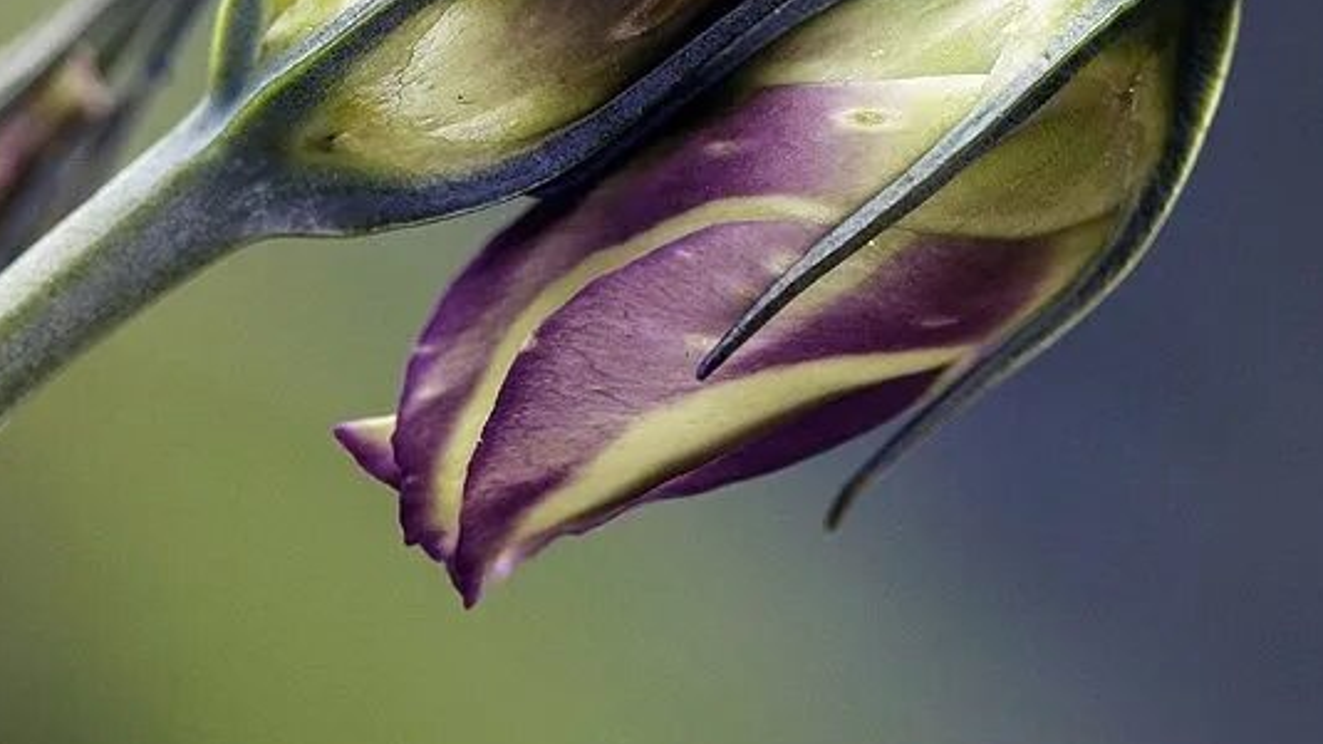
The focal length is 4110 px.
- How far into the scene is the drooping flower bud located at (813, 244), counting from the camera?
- around 12.8 cm
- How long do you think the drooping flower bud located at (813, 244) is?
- around 3.0 cm
